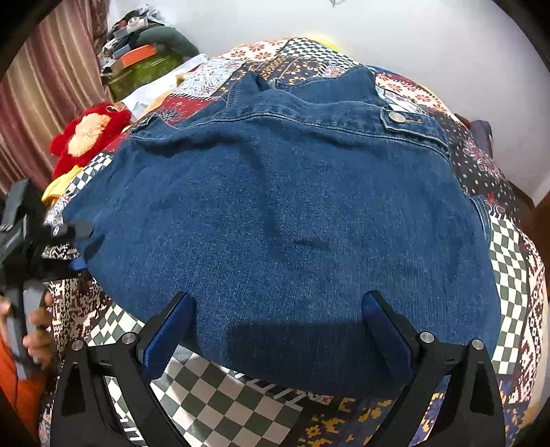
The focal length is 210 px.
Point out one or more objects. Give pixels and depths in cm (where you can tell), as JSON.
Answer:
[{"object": "metal button", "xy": [397, 117], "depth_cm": 14.9}, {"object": "red plush toy", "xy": [86, 134]}, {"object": "curtain", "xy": [41, 113]}, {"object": "patchwork bedspread", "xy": [241, 406], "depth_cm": 10.4}, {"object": "blue denim jacket", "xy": [282, 220], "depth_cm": 13.2}]

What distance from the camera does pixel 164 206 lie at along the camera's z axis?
0.496 feet

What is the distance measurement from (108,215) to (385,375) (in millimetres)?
263

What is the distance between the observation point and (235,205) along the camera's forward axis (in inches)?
5.53

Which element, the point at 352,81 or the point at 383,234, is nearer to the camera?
the point at 383,234

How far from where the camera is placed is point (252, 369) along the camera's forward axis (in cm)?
9.9

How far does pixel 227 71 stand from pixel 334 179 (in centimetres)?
43.9

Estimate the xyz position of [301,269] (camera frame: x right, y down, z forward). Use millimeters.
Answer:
(14, 21, 119)

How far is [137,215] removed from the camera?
0.507 feet

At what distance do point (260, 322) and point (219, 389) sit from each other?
0.067 metres

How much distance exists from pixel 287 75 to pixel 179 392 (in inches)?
19.65

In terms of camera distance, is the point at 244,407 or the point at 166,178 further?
the point at 166,178

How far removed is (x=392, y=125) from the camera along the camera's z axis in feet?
0.487

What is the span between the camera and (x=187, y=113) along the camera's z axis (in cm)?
33.2

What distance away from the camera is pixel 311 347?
0.319 feet

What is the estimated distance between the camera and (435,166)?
139mm

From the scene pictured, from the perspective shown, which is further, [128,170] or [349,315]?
[128,170]

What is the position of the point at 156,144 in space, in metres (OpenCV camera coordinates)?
(-0.136, -0.098, 0.194)
